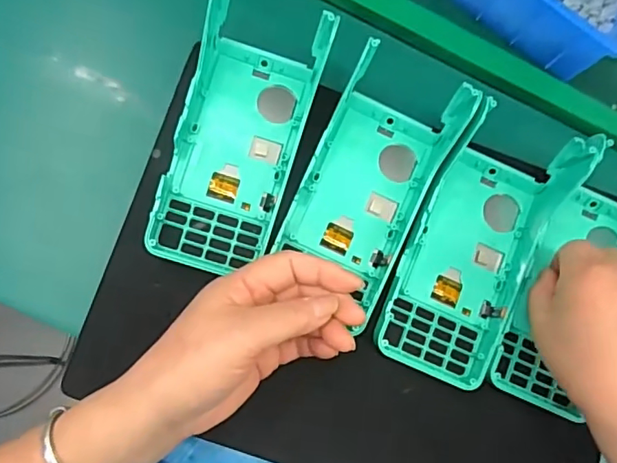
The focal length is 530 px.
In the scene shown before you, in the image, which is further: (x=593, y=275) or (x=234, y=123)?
(x=234, y=123)

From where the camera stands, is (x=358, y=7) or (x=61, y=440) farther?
(x=358, y=7)

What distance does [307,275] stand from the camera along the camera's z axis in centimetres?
29.9

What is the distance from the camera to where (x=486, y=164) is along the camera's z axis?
1.241ft

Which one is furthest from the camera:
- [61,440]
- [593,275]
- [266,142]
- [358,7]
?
[358,7]

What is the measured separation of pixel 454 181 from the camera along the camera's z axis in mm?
371

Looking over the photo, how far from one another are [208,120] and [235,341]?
0.16 meters

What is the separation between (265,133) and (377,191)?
0.09 meters

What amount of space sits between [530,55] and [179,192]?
0.27 m

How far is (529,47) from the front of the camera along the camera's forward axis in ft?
1.28

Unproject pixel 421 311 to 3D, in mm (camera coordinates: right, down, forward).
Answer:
(75, 54, 355)

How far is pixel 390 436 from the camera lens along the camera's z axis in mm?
338

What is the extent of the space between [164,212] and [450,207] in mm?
192

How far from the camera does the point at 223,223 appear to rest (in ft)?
1.13

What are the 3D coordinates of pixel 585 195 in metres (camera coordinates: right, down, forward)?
(0.194, -0.024, 0.385)

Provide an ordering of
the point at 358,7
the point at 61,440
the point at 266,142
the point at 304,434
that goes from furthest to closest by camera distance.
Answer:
the point at 358,7 → the point at 266,142 → the point at 304,434 → the point at 61,440

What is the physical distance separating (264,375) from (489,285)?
0.537 ft

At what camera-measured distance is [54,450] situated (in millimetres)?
257

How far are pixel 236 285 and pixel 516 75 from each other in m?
0.26

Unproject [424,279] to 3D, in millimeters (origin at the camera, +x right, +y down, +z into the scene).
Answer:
(77, 33, 356)

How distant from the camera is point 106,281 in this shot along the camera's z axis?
32.7 centimetres

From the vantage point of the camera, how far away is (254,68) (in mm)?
364
